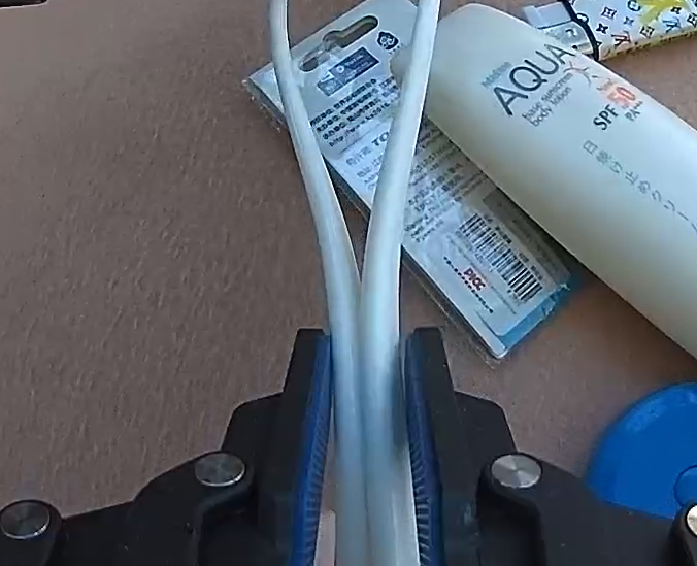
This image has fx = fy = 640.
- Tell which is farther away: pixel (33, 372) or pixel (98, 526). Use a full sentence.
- Seen from the camera, of pixel (33, 372) and pixel (98, 526) the further one is pixel (33, 372).
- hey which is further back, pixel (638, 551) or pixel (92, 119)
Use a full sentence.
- In this photo, of pixel (638, 551) and pixel (92, 119), the more distant one is pixel (92, 119).
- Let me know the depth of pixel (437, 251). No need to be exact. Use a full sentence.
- The range from the camera to pixel (437, 251) is 16 centimeters.
